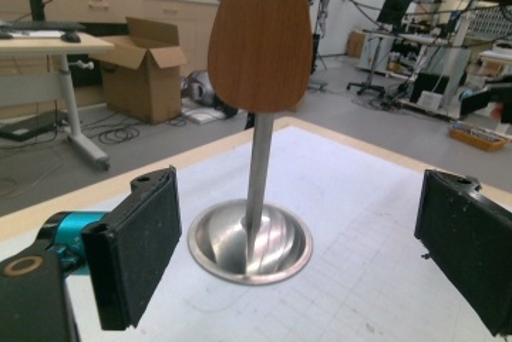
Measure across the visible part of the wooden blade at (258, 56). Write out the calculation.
Physical span ≈ 7.5 cm
Edge pixels: (208, 56), (310, 56)
Span in pixels = 310 - 208 = 102 px
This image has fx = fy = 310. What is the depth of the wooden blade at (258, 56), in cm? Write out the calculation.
Distance from the camera = focal length * physical span / span in pixels = 310 * 7.5 / 102 = 22.8 cm
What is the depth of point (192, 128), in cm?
226.2
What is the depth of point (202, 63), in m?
3.128
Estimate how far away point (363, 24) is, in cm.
559.8
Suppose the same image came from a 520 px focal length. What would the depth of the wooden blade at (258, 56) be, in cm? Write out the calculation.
Distance from the camera = focal length * physical span / span in pixels = 520 * 7.5 / 102 = 38.2 cm
